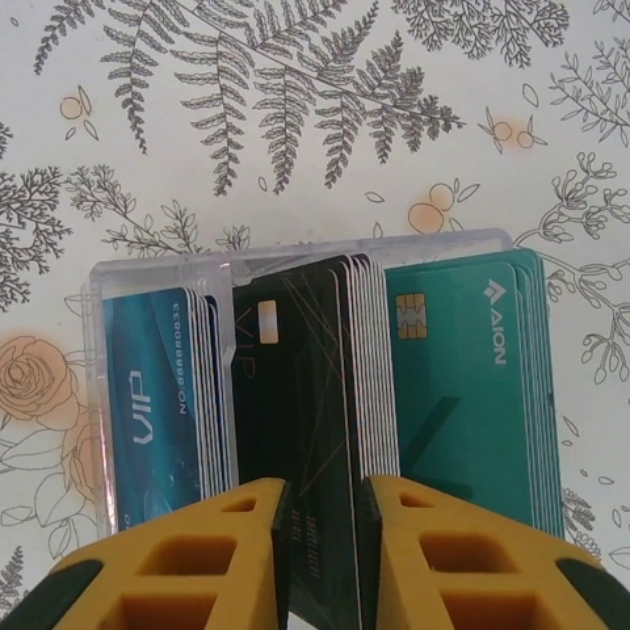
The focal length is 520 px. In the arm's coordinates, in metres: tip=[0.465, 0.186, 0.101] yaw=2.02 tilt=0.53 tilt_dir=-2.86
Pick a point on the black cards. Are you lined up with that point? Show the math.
Black cards: pixel (303, 395)
Spot straight below the gripper: (318, 477)
Offset right in the picture ≈ -0.003 m
Offset up in the picture ≈ 0.017 m
Picture right, in the arm's axes = (cos(yaw), sin(yaw)) = (cos(2.02), sin(2.02)) = (-0.434, 0.901)
Picture up, in the arm's axes = (-sin(yaw), cos(yaw)) = (-0.901, -0.434)
Move = offset right × picture right + offset up × picture up = -0.003 × (-0.434, 0.901) + 0.017 × (-0.901, -0.434) = (-0.014, -0.010) m
New position = tip + move = (0.465, 0.186) + (-0.014, -0.010) = (0.451, 0.176) m
Length of the move = √((-0.014)² + (-0.010)²) = 0.017 m
Lined up (within 0.02 m)? 0.017 < 0.02, so yes
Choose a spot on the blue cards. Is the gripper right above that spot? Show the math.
Blue cards: pixel (159, 395)
Spot straight below the gripper: (318, 477)
Offset right in the picture ≈ -0.039 m
Offset up in the picture ≈ 0.016 m
Picture right, in the arm's axes = (cos(yaw), sin(yaw)) = (cos(2.02), sin(2.02)) = (-0.434, 0.901)
Picture up, in the arm's axes = (-sin(yaw), cos(yaw)) = (-0.901, -0.434)
Move = offset right × picture right + offset up × picture up = -0.039 × (-0.434, 0.901) + 0.016 × (-0.901, -0.434) = (0.003, -0.042) m
New position = tip + move = (0.465, 0.186) + (0.003, -0.042) = (0.468, 0.144) m
Length of the move = √(0.003² + (-0.042)²) = 0.042 m
Lined up (within 0.02 m)? 0.042 ≥ 0.02, so no
